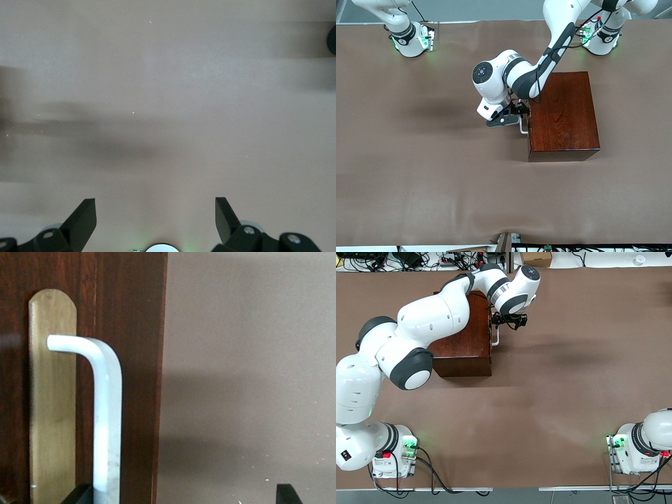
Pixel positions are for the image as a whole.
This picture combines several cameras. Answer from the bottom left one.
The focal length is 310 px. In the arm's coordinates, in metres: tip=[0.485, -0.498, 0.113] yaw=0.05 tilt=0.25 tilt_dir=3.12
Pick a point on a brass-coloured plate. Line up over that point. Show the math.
Brass-coloured plate: at (52, 397)
Spot straight below the gripper: (228, 441)
Error right in the picture ≈ -0.060 m
Error up in the picture ≈ 0.058 m
Picture right, in the arm's axes = (cos(yaw), sin(yaw)) = (cos(0.05), sin(0.05)) = (0.999, 0.050)
Picture up, in the arm's axes = (-sin(yaw), cos(yaw)) = (-0.050, 0.999)
Move = error right × picture right + error up × picture up = -0.060 × (0.999, 0.050) + 0.058 × (-0.050, 0.999) = (-0.063, 0.055) m
Goal = tip + move = (0.485, -0.498) + (-0.063, 0.055) = (0.422, -0.443) m
Length of the move = √((-0.063)² + 0.055²) = 0.084 m
Already lined up (within 0.02 m)? 0.084 ≥ 0.02, so no
